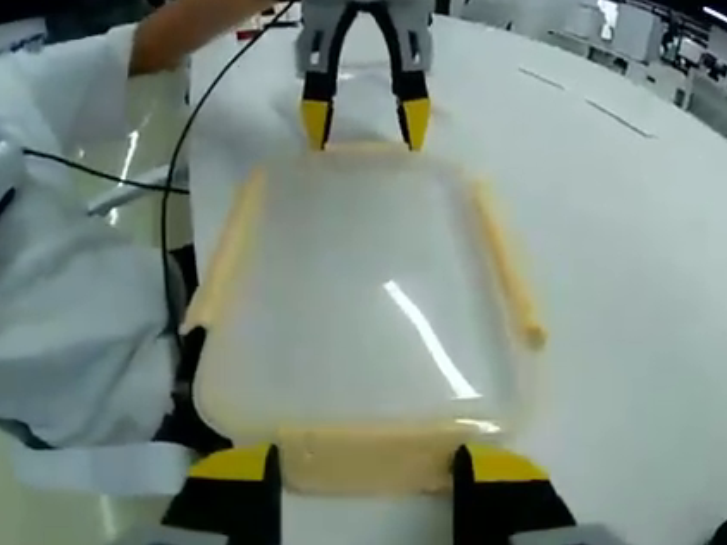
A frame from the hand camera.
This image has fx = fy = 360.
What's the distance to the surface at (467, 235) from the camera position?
0.201 m from the camera.

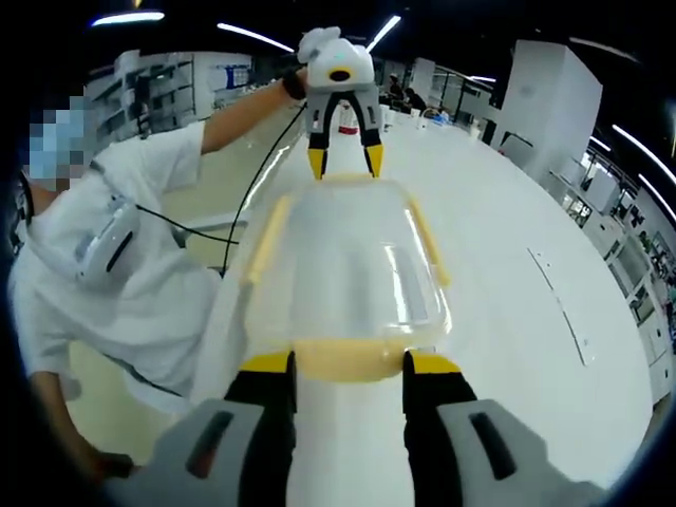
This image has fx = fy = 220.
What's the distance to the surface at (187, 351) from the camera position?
0.311 m from the camera.

